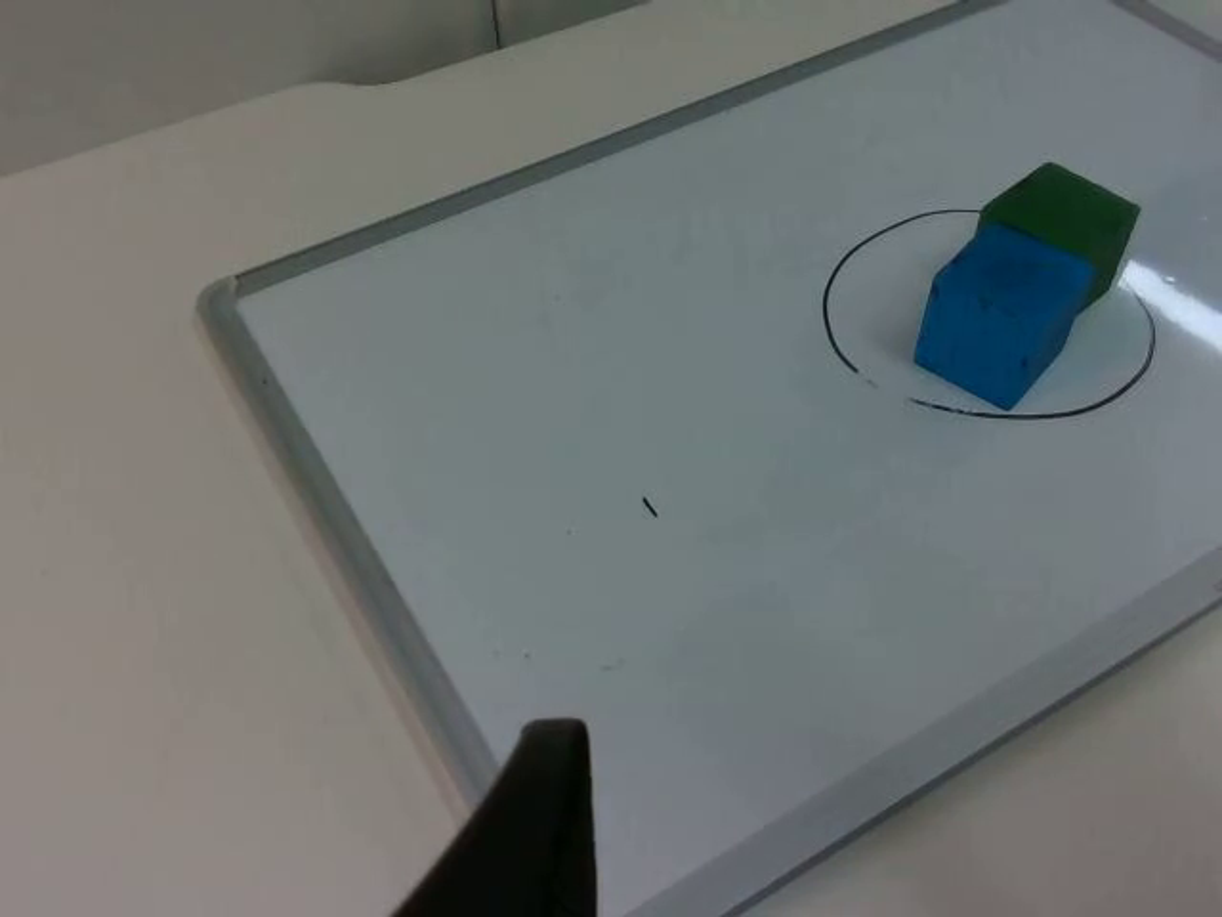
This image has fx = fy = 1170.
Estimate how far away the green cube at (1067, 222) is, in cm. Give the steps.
Real size ~ 5.6 cm
Endpoints: (1018, 182), (1118, 264)
Size in pixels = sqrt((1118 - 1018)**2 + (264 - 182)**2) = 129 px
Depth = focal length * real size / size in pixels = 1170 * 5.6 / 129 = 50.8 cm
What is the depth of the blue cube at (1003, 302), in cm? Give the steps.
Real size ~ 6.8 cm
Endpoints: (959, 387), (1036, 240)
Size in pixels = sqrt((1036 - 959)**2 + (387 - 240)**2) = 166 px
Depth = focal length * real size / size in pixels = 1170 * 6.8 / 166 = 47.9 cm
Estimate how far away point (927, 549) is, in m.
0.46
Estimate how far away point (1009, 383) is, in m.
0.50
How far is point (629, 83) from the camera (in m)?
0.69
